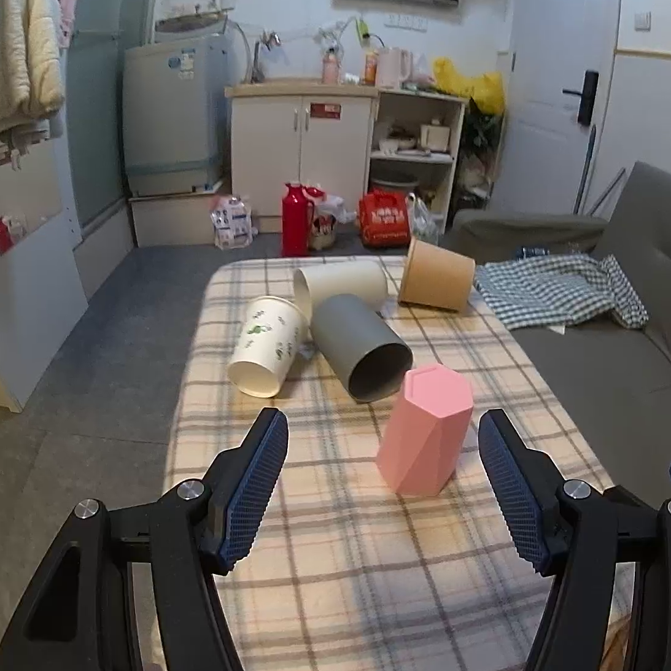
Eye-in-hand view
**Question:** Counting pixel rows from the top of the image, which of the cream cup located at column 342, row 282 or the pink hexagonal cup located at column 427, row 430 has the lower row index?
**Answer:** the cream cup

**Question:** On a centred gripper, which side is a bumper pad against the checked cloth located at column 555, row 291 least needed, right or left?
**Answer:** left

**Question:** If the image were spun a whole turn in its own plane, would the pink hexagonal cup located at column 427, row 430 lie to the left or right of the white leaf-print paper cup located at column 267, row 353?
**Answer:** right

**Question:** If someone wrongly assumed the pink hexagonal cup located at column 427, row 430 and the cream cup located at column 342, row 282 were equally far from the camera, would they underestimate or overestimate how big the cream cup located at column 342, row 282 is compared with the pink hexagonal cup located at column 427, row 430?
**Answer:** underestimate

